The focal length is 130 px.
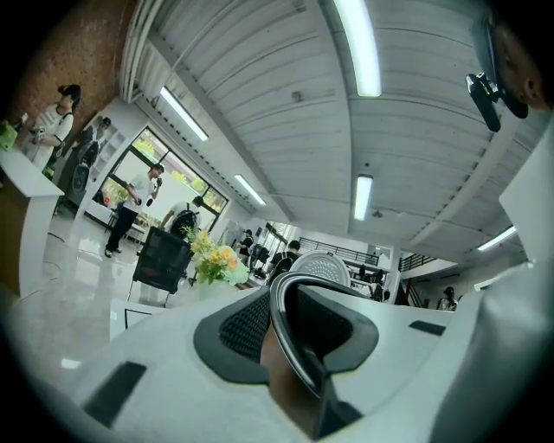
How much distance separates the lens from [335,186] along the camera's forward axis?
2.408 metres

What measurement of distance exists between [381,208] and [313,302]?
300.4 cm

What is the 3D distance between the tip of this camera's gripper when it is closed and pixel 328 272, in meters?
0.428

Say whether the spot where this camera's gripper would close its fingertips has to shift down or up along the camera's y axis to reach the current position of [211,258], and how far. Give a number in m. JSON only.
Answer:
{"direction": "down", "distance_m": 0.049}

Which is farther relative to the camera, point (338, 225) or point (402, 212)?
point (338, 225)

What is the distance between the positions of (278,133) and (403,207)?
2.646 metres

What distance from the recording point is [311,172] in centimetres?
235.1

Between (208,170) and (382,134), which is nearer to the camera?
(382,134)

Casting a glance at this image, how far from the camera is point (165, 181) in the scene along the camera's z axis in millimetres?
2812

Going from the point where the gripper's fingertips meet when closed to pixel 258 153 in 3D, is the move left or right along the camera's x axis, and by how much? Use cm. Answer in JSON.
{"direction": "left", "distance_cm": 47.9}

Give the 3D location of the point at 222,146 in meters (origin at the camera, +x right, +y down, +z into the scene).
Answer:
(-1.311, -1.654, 2.520)

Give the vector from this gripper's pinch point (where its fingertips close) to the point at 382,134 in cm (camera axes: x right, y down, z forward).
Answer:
(120.1, -110.7, 107.0)

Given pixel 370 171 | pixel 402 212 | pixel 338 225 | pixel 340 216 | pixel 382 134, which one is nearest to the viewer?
pixel 382 134

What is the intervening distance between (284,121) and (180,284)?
324.6 cm

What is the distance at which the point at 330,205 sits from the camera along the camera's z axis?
3.023 metres

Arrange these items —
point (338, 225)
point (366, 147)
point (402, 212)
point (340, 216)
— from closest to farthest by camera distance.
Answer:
point (366, 147) < point (402, 212) < point (340, 216) < point (338, 225)

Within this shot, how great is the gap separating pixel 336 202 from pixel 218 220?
149.45 inches

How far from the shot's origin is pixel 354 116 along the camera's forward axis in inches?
45.69

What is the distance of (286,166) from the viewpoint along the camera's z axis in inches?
96.44

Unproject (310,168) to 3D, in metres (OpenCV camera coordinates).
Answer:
(0.509, -0.965, 2.254)

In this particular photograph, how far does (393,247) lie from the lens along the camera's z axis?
2921 millimetres

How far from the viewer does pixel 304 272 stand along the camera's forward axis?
1.485 feet

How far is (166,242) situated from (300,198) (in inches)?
115.07

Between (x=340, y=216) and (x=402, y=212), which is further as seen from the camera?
(x=340, y=216)

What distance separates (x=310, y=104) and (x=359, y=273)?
3299mm

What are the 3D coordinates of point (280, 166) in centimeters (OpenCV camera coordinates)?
(-2.7, -110.2, 251.3)

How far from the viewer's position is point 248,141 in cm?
217.7
